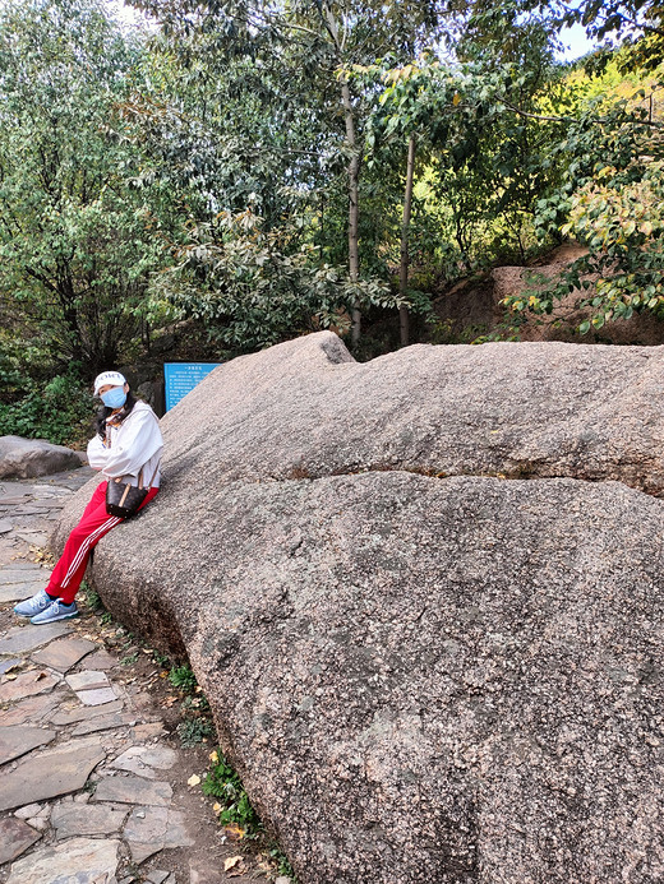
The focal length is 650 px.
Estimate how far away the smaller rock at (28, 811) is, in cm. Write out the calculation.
Endpoints: (14, 814), (44, 806)
Real size ~ 12.3 cm
Apparent size = sqrt((44 - 14)**2 + (814 - 806)**2) = 31 px
Distance = focal length * real size / apparent size = 650 * 12.3 / 31 = 257.9 cm
